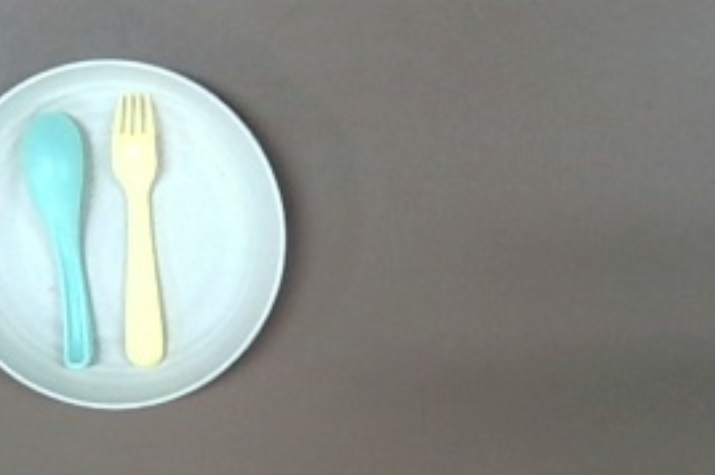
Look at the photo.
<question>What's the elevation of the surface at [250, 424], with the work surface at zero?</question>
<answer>About 0.0 cm.</answer>
